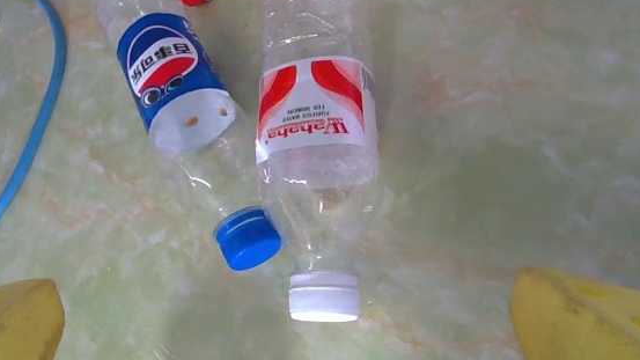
Query: When the bottle near 199,131 is spotted after the white cap near 321,295 during a straight side-to-side glance across the photo, toward which side, right or left, is the glance moving? Format: JSON
Result: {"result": "left"}
Query: With the camera turned upside down around its lens axis, which side of the bottle near 199,131 would the white cap near 321,295 be on, right or left? Format: JSON
Result: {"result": "left"}
